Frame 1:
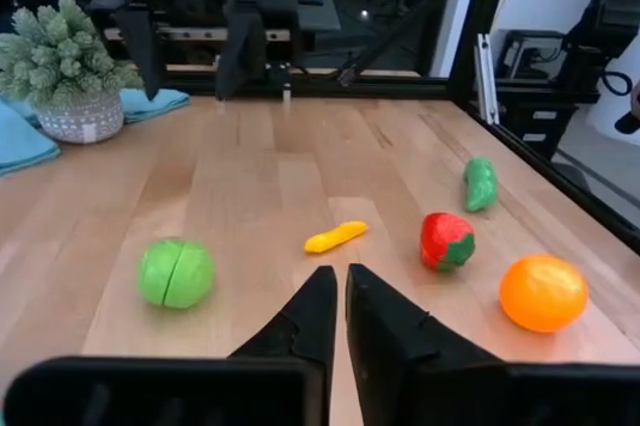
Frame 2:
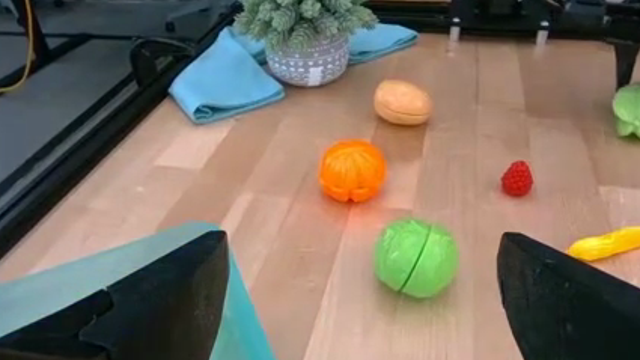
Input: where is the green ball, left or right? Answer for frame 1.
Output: left
